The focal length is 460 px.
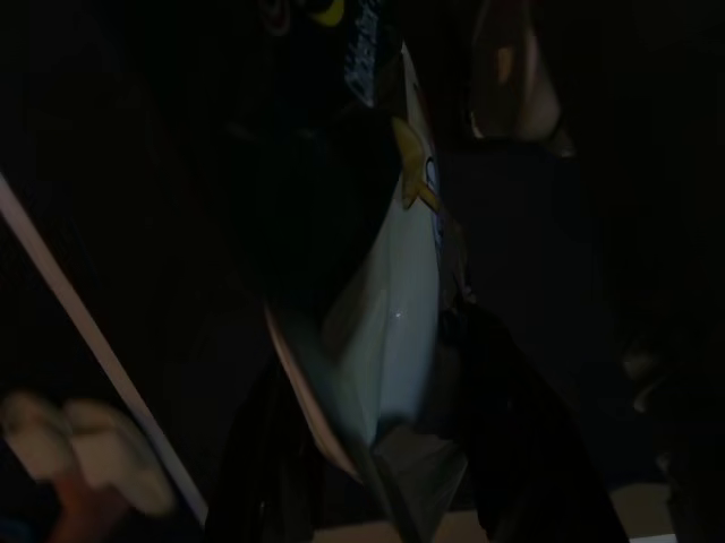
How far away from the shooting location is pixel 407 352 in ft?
0.23

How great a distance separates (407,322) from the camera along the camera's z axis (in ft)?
0.23

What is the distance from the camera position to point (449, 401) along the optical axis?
0.08 meters

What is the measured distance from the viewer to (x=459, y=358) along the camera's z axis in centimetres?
8.3

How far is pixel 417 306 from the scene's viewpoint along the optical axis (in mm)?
71

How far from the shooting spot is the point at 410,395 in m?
0.07

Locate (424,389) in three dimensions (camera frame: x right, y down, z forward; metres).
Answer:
(0.010, 0.019, 0.072)

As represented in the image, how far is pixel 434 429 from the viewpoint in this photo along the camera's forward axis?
7.5 centimetres

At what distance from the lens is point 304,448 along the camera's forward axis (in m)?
0.07

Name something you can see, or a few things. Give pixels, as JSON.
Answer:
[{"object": "glossy pale snack packet", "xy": [401, 272]}]
